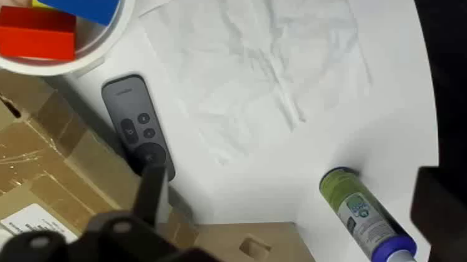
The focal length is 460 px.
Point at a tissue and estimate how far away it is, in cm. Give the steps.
Position in the image: (261, 41)
Endpoints: (174, 98), (350, 6)
Size in the image = √((350 − 174)² + (98 − 6)²) = 199 px
True size ≈ 21.2 cm
Depth = focal length × true size ÷ size in the image = 460 × 21.2 ÷ 199 = 49.0 cm
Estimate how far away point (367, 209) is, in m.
0.518
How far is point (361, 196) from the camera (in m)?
0.535
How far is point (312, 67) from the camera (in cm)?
51.4
